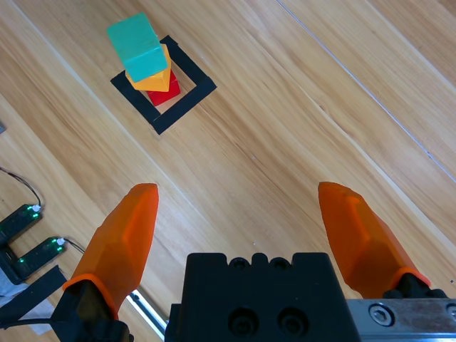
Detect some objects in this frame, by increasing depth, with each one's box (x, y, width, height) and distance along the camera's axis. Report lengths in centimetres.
1. teal cube: [107, 12, 60, 70]; 25.7 cm
2. orange cube: [125, 44, 47, 48]; 30.8 cm
3. red cube: [147, 71, 33, 35]; 36.4 cm
4. black square tape outline: [111, 36, 106, 99]; 38.0 cm

